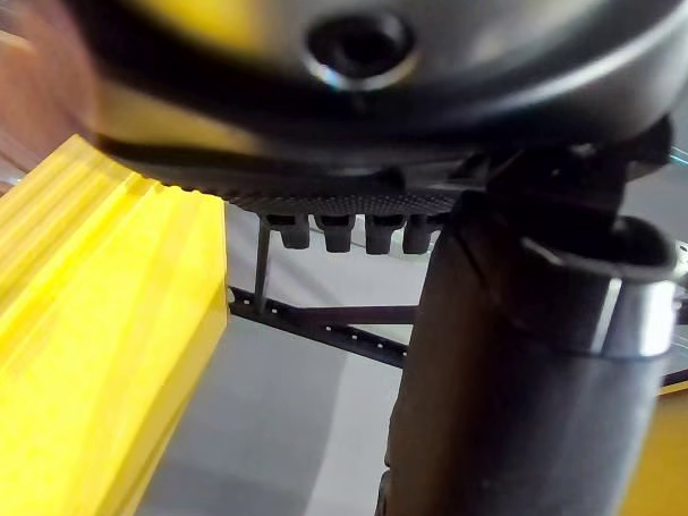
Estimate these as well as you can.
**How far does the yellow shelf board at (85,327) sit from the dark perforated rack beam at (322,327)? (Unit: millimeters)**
Straight line: 462 millimeters.

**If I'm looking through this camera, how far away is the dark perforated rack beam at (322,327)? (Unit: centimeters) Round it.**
Its depth is about 65 centimeters.

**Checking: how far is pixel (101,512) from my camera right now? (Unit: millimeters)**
It's about 349 millimeters away.

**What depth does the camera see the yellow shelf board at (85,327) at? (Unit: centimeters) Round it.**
The camera is 22 centimeters from the yellow shelf board at (85,327).

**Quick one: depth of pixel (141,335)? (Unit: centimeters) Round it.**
Approximately 31 centimeters.

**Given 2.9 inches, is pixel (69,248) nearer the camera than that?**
Nope.

